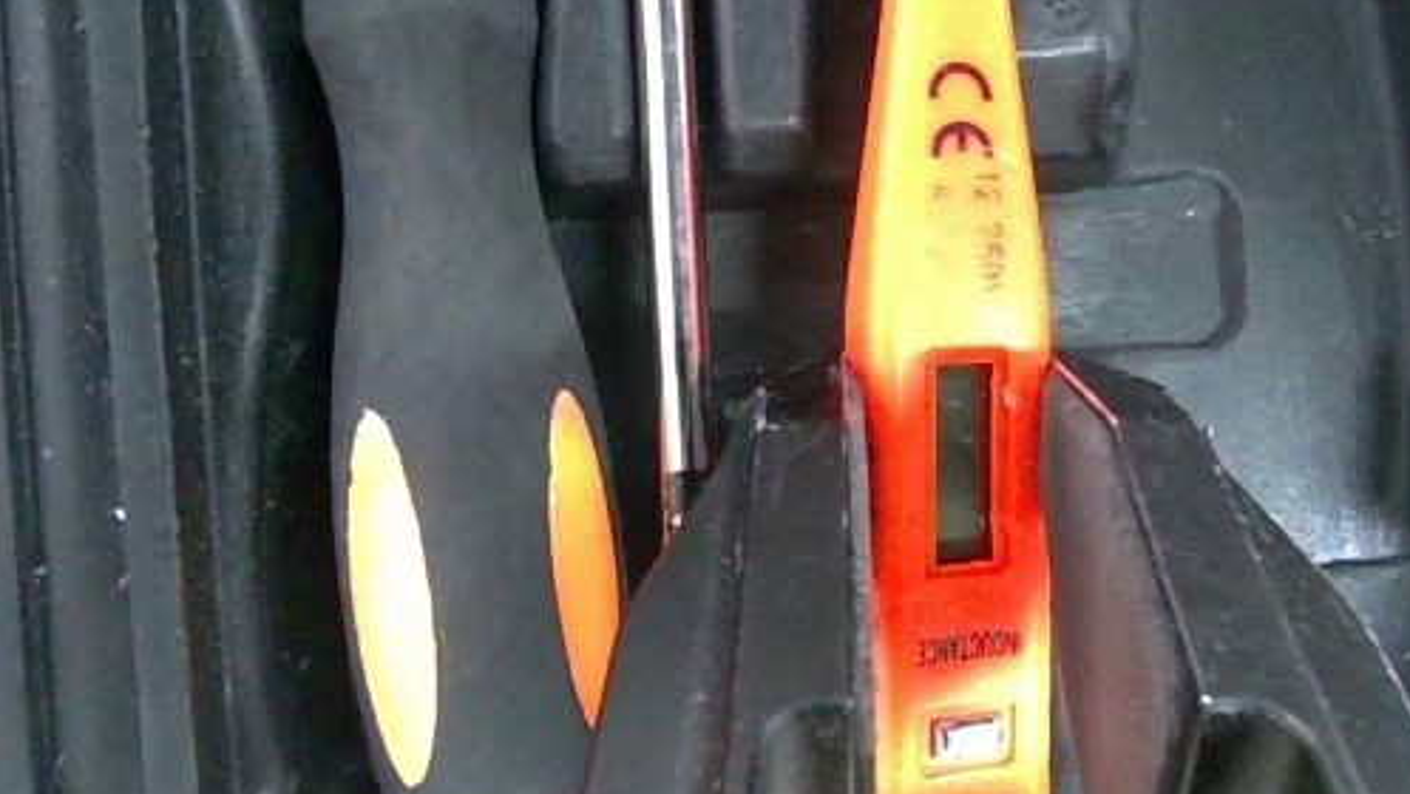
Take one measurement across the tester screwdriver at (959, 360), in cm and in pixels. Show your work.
Real size: about 1.7 cm
Endpoints: (846, 360), (1051, 360)
Size in pixels = 1051 - 846 = 205 px
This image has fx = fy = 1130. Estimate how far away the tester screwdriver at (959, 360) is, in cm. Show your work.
Depth = focal length * real size / size in pixels = 1130 * 1.7 / 205 = 9.4 cm
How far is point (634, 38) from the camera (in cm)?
10.4
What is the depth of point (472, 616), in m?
0.094
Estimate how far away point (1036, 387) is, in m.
0.094
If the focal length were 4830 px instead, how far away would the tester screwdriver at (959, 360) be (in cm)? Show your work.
Depth = focal length * real size / size in pixels = 4830 * 1.7 / 205 = 40.1 cm
